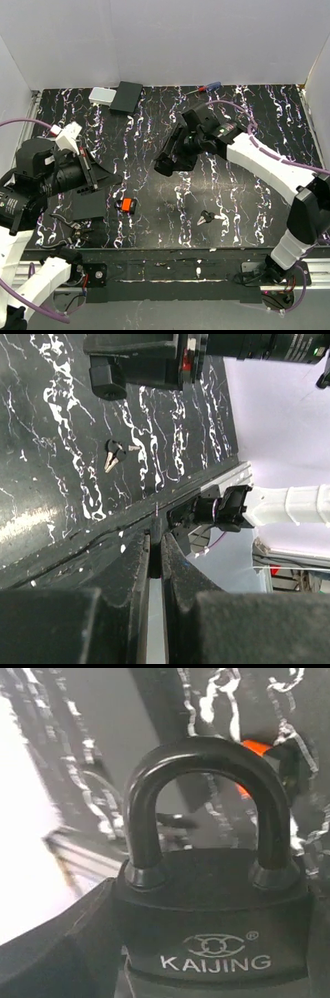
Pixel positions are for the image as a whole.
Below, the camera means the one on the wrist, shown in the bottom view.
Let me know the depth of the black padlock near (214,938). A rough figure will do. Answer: 132 mm or so.
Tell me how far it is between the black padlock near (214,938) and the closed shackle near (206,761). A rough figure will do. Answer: It comes to 49 mm.
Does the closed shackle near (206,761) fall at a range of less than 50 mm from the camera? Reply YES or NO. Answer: NO
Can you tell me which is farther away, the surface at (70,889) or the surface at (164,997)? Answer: It would be the surface at (70,889).
